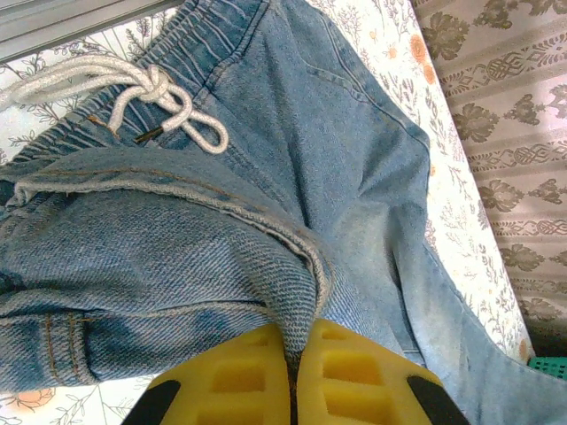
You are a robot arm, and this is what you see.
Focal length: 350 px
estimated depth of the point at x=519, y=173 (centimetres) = 54.5
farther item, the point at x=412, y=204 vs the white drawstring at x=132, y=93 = point at x=412, y=204
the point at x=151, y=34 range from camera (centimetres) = 26.6
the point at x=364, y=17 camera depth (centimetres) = 42.3
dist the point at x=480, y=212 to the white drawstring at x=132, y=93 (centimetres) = 57.4
